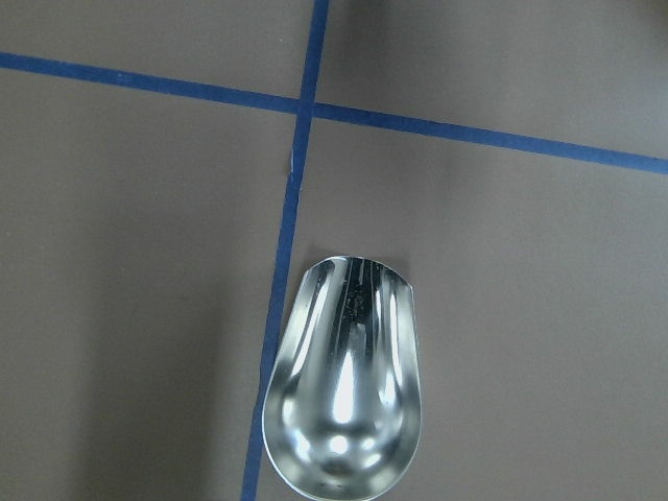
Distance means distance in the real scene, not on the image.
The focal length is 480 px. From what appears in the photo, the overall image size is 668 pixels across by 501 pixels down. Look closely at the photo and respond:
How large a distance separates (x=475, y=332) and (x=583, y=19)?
0.23 meters

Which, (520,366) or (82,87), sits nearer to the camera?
(82,87)

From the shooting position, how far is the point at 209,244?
0.32 meters

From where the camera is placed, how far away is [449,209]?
1.085ft

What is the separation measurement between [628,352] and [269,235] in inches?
10.48

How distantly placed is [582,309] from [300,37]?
270mm

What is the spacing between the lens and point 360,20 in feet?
1.06

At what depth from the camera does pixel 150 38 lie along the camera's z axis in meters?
0.32

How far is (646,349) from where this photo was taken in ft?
1.12

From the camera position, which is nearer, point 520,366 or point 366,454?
point 366,454

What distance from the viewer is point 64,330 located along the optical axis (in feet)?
1.05

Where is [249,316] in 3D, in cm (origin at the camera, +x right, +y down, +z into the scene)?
(-5.8, 4.6, 32.7)

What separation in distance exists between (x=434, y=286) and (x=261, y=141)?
6.04 inches

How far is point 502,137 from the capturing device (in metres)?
0.33

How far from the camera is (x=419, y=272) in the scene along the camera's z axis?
1.087 feet

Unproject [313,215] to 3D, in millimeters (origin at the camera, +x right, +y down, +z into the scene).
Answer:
(-15, -23, 326)

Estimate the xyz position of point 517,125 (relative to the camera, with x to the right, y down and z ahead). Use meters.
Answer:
(0.125, -0.084, 0.331)

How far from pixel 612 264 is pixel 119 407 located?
35.3cm

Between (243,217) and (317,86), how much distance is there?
0.332 feet

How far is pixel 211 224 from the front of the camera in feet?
1.06
